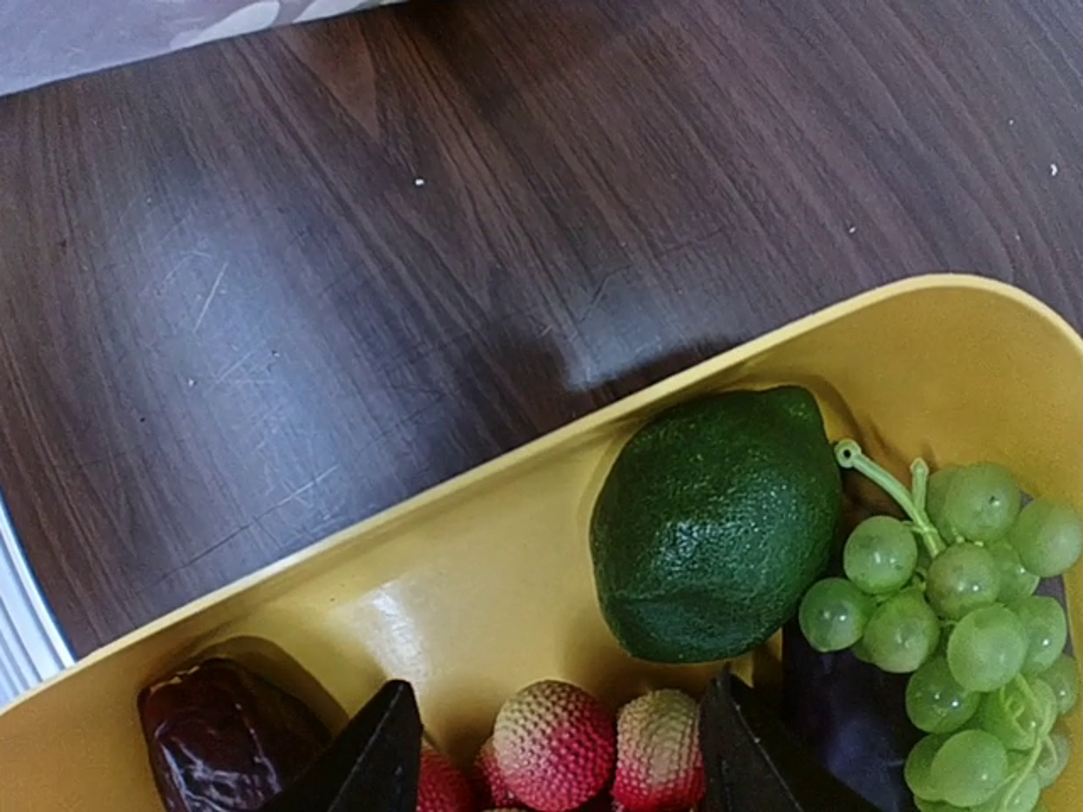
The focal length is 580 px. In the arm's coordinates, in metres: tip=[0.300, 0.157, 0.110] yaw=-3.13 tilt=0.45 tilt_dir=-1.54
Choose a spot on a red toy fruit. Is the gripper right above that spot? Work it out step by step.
Red toy fruit: at (554, 736)
Spot straight below the gripper: (562, 573)
Gap right in the picture ≈ -0.002 m
Gap up in the picture ≈ -0.035 m
Picture right, in the arm's axes = (cos(yaw), sin(yaw)) = (cos(-3.13), sin(-3.13)) = (-1.000, -0.012)
Picture up, in the arm's axes = (-sin(yaw), cos(yaw)) = (0.012, -1.000)
Move = gap right × picture right + gap up × picture up = -0.002 × (-1.000, -0.012) + (-0.035) × (0.012, -1.000) = (0.002, 0.035) m
New position = tip + move = (0.300, 0.157) + (0.002, 0.035) = (0.302, 0.192) m
Length of the move = √(0.002² + 0.035²) = 0.035 m
Lined up (within 0.02 m)? 0.035 ≥ 0.02, so no
